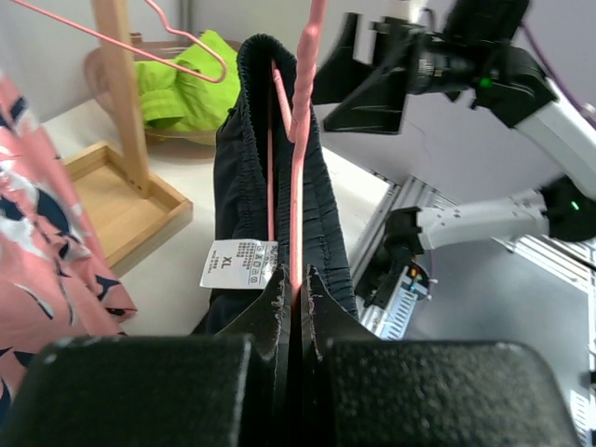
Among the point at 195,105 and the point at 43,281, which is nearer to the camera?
the point at 43,281

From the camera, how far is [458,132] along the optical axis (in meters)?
0.832

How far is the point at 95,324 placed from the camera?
1.550ft

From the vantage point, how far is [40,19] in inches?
26.32

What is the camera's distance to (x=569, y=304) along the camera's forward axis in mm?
822

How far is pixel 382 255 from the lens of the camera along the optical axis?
2.378ft

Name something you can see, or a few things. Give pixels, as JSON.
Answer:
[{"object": "pink hanger", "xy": [300, 140]}]

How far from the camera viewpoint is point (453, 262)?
816mm

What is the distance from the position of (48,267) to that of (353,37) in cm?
44.0

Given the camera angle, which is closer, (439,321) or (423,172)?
(439,321)

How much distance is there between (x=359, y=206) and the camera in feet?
2.829

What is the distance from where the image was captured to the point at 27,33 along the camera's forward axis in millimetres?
662

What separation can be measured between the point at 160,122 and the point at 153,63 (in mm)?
102

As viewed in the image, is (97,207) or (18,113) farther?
(97,207)

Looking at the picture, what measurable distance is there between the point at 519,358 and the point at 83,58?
3.214 ft

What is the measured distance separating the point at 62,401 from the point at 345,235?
30.61 inches

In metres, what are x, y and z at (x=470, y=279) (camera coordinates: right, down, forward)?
(0.374, 0.118, 0.798)

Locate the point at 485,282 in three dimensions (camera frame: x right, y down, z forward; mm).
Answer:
(409, 125, 802)
